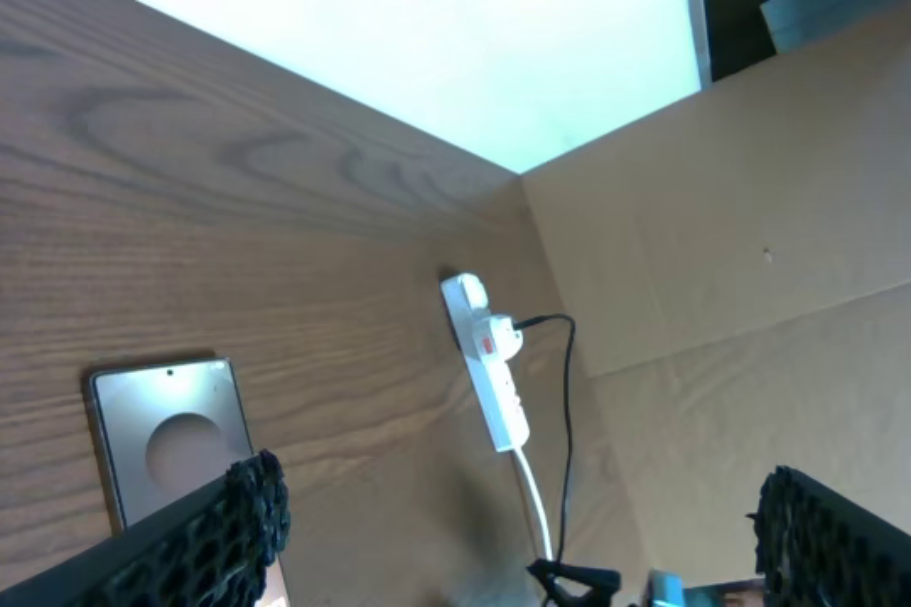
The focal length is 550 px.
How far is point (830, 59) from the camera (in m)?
0.852
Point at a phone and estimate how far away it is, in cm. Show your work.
Position in the image: (172, 432)
Edges: (100, 452), (243, 417)
Size in the image = √((243 − 100)² + (452 − 417)²) = 147 px
True size ≈ 8.0 cm
Distance = focal length × true size / size in the image = 550 × 8.0 / 147 = 29.9 cm
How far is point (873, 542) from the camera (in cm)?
7.2
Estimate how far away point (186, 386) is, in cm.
31.1
